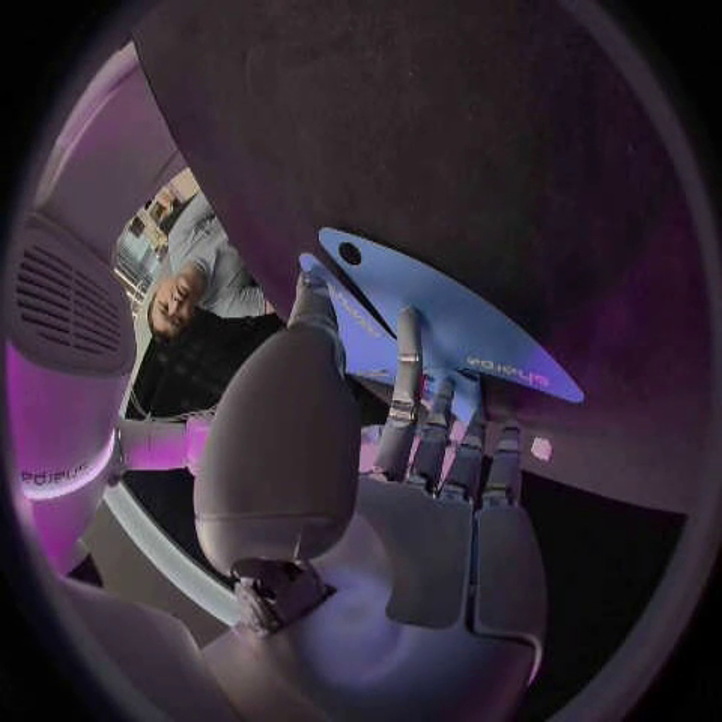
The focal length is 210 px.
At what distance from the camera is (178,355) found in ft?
3.470

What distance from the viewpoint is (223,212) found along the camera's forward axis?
0.622 feet

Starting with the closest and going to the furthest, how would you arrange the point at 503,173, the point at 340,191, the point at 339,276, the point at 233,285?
the point at 503,173
the point at 340,191
the point at 339,276
the point at 233,285

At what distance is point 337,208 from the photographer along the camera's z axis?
3.94 inches

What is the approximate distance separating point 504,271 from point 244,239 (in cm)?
27.8

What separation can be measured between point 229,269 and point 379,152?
907 mm

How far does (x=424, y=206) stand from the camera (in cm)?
7.1

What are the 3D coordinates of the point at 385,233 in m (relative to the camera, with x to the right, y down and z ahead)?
(0.012, -0.052, 0.096)

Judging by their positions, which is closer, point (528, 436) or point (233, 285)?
point (528, 436)

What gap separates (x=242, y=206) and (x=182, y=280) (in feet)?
2.319

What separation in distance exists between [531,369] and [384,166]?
0.367ft

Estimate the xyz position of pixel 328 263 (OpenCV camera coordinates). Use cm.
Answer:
(-2.7, -6.1, 15.2)

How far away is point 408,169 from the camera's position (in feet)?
0.204

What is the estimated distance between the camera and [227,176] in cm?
12.5

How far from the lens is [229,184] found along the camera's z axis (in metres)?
0.133

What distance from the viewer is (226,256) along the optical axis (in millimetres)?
702

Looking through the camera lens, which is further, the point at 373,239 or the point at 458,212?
the point at 373,239

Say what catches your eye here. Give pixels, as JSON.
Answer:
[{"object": "blue paper square", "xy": [453, 324]}]
